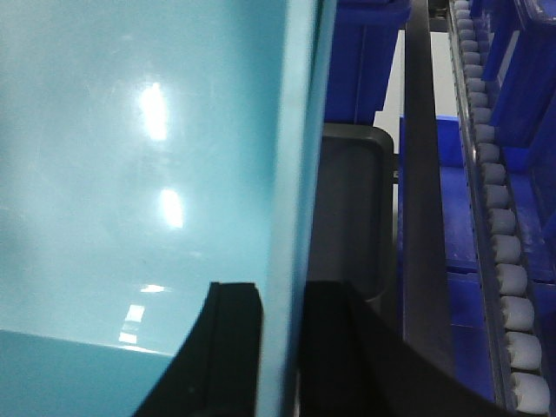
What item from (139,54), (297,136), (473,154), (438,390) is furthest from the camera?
(473,154)

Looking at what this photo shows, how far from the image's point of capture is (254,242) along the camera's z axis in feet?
0.655

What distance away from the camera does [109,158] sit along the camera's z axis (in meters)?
0.197

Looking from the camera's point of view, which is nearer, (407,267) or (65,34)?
(65,34)

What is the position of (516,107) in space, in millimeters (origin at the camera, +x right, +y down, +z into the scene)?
(270, -98, 491)

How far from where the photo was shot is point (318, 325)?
0.092 meters

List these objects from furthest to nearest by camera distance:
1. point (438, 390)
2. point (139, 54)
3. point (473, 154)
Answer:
point (473, 154) → point (139, 54) → point (438, 390)

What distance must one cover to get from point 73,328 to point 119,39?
0.465ft

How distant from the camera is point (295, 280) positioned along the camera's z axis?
90 mm

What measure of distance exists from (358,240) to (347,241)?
0.011 metres

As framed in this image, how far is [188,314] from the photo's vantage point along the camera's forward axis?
0.686 feet

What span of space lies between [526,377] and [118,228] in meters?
0.390

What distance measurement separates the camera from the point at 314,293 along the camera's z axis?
104 millimetres

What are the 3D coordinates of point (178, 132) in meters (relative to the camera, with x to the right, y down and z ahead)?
(-0.043, -0.027, 0.190)

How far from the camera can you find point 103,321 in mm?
214

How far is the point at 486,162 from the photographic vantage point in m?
0.515

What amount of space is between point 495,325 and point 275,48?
1.231 ft

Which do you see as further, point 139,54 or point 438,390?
point 139,54

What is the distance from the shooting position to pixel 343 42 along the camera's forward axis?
446mm

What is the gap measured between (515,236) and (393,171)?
13.9 cm

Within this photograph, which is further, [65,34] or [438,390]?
[65,34]

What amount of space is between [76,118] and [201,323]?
142 millimetres

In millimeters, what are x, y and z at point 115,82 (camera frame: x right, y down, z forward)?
(-70, -49, 188)
